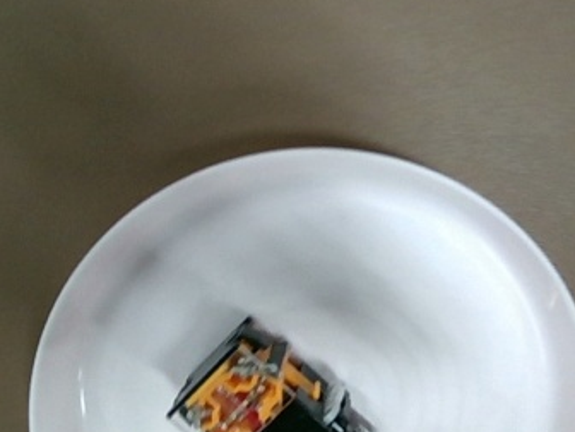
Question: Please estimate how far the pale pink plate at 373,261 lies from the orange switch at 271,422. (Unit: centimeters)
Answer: Around 6.0 cm.

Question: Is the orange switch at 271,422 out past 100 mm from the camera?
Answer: Yes.

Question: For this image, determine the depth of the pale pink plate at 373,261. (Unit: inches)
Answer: Around 8.6 in.

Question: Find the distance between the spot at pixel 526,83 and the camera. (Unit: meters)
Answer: Around 0.209 m.

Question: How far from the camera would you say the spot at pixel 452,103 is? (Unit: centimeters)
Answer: Around 21.2 cm.

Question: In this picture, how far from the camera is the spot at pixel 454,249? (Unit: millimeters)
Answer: Around 214 mm.

